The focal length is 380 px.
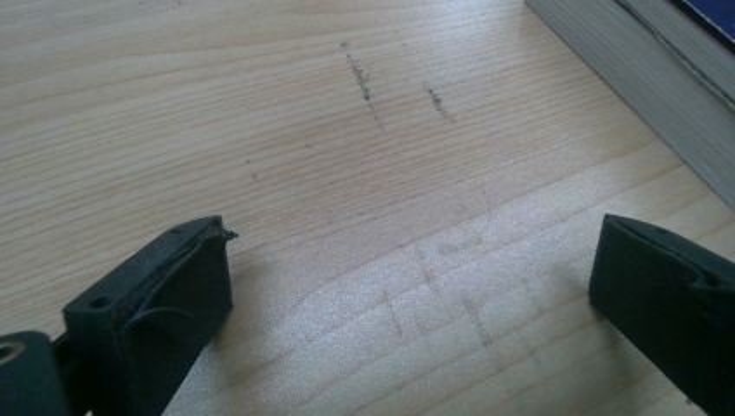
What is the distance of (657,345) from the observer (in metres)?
0.063

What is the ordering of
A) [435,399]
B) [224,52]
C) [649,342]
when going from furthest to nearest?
[224,52]
[435,399]
[649,342]

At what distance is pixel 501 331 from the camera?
9.4cm

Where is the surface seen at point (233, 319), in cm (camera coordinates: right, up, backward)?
(-3.5, -2.9, -9.7)

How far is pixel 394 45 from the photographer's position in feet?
0.456

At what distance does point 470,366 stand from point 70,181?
0.427ft

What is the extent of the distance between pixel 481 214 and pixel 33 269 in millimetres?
127

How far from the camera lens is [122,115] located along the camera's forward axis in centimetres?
12.8

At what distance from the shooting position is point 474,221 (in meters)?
0.107

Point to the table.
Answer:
(347, 174)

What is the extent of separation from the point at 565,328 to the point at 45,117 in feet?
0.577

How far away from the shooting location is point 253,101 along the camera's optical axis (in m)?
0.129

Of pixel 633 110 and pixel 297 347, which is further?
pixel 633 110

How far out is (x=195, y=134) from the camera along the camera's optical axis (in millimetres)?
124

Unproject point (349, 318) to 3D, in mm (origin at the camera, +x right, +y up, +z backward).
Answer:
(-5, -28, -96)

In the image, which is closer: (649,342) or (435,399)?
(649,342)

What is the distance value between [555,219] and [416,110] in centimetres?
5.5

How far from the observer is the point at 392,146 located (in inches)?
4.69
